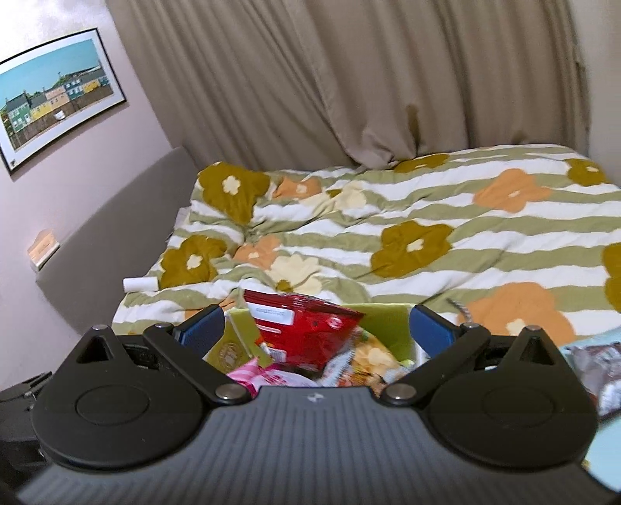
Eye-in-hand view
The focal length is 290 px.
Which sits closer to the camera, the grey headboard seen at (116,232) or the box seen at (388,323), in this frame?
the box
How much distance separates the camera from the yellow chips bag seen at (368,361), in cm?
roughly 23.8 centimetres
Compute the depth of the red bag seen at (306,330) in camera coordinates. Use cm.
roughly 25.2 centimetres
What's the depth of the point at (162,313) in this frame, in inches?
roughly 29.8 inches
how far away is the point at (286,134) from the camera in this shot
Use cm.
roughly 136.2 centimetres
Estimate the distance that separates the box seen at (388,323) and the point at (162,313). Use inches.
roughly 28.3 inches
